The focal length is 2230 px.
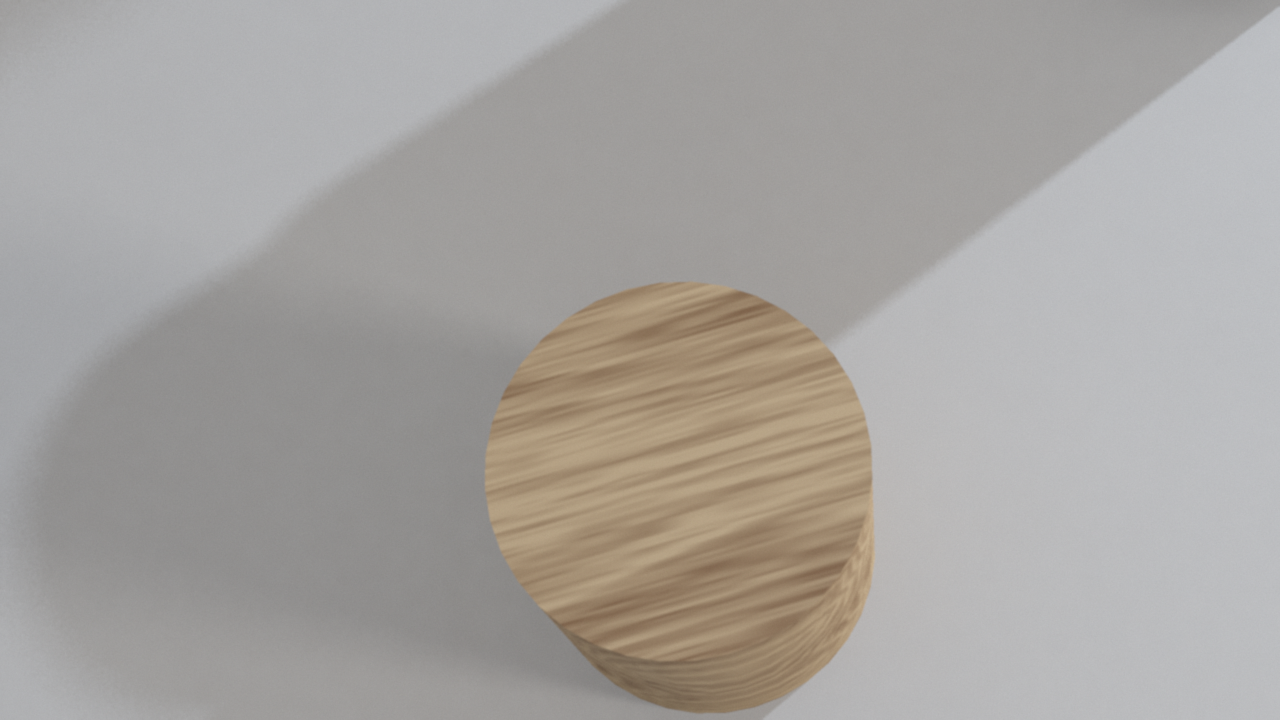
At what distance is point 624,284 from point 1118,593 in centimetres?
9.0

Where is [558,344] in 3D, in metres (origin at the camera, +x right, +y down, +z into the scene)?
(-0.011, -0.002, 0.296)

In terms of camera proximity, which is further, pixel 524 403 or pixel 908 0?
pixel 908 0

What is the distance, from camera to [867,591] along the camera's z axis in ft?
1.096

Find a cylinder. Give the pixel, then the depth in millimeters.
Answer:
(687, 494), 289 millimeters

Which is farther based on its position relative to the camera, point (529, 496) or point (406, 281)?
point (406, 281)

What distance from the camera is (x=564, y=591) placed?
28.7 cm

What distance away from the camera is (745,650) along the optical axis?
28.4cm

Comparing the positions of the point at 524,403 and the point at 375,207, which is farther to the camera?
the point at 375,207

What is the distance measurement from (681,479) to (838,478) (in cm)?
2.0

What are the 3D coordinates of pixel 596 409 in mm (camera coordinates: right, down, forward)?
(-6, 7, 293)

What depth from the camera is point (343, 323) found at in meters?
0.359

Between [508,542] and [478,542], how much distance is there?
0.058m

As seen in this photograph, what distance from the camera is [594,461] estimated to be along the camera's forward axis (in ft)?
0.955

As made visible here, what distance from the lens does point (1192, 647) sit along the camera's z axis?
331 millimetres

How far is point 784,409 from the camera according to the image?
11.43 inches

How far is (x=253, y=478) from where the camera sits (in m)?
0.353

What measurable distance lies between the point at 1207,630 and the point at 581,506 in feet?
0.338
